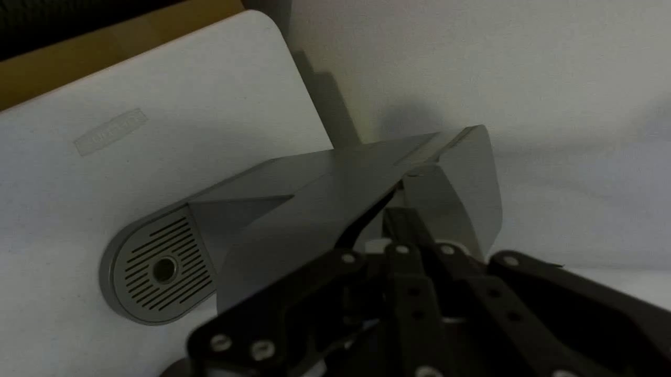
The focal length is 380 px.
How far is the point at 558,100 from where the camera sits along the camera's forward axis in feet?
2.017

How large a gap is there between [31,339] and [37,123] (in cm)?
18.5

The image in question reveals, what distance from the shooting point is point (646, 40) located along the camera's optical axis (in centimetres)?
52.2

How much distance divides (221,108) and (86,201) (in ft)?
0.625

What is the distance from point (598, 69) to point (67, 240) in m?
0.702

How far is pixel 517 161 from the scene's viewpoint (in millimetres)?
698

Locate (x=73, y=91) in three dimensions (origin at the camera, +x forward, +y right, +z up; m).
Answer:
(0.360, -0.246, 0.093)

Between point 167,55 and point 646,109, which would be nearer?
point 167,55

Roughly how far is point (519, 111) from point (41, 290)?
686 mm

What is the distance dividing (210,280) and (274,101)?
267 millimetres

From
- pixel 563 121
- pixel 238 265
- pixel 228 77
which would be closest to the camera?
pixel 238 265

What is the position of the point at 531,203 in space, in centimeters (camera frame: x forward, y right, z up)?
(72.5, 36.5, -2.5)

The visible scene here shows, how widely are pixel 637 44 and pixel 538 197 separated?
283mm

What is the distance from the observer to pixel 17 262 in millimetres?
322

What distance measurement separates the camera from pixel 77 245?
35.6 cm

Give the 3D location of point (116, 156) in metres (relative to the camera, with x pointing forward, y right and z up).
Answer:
(0.387, -0.221, 0.034)

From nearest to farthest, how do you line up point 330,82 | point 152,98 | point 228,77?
point 152,98 → point 228,77 → point 330,82

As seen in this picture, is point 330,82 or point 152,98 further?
point 330,82

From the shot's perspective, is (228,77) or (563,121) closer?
(228,77)

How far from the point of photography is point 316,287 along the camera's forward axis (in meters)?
0.105

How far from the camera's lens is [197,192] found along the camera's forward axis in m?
0.452

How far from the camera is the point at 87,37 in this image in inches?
15.65

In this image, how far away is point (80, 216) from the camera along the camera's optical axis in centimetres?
35.9
